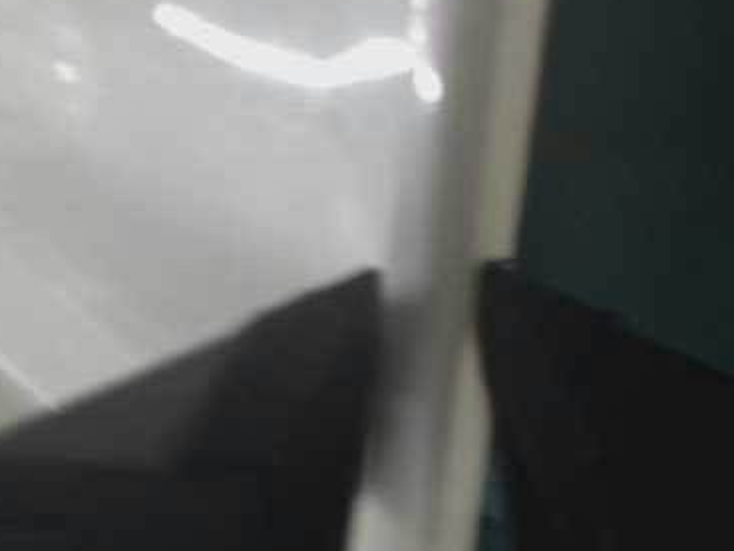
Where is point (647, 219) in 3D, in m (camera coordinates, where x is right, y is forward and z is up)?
(0.034, 0.155, 0.007)

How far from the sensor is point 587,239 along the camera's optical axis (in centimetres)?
16.3

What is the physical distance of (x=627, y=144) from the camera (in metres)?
0.15

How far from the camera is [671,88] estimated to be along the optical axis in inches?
5.82

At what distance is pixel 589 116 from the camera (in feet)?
0.52

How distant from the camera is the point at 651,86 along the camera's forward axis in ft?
0.49

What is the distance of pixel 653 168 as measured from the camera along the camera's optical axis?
153mm

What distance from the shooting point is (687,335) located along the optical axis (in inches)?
6.10

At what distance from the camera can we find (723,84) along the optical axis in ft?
0.47

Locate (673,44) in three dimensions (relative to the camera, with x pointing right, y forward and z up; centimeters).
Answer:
(3.5, 14.6, 2.6)

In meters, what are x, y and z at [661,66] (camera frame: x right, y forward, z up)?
(0.034, 0.148, 0.024)

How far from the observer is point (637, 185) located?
15.5 cm
